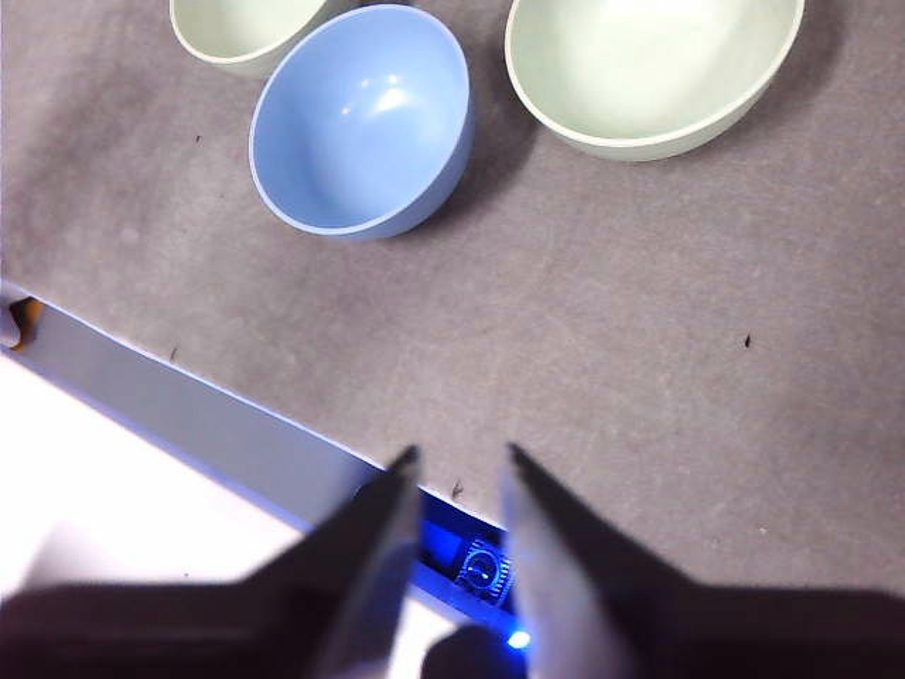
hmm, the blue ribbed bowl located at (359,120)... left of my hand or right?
Left

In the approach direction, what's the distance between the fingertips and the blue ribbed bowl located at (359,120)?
316 millimetres

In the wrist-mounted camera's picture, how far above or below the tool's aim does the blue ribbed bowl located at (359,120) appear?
54 millimetres up

